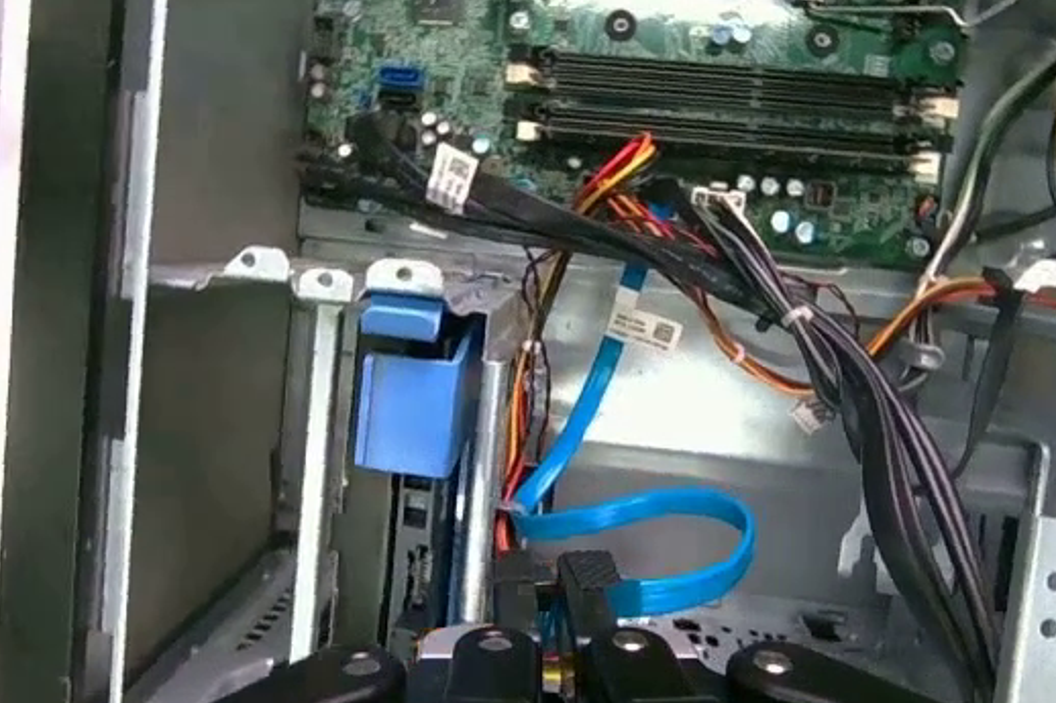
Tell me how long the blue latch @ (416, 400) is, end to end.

Around 1.6 inches.

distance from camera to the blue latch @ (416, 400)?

Around 7.1 inches.

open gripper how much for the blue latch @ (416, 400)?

Around 1.1 inches.

